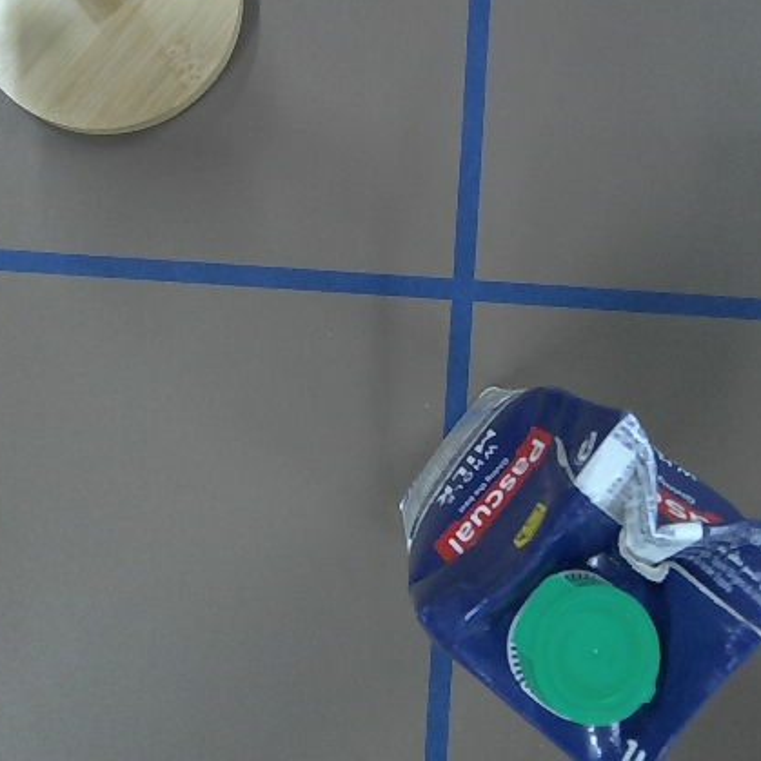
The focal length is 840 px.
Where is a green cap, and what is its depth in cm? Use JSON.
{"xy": [583, 649], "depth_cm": 18.4}
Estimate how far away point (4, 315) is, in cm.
38.7
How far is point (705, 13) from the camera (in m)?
0.393
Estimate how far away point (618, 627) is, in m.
0.185
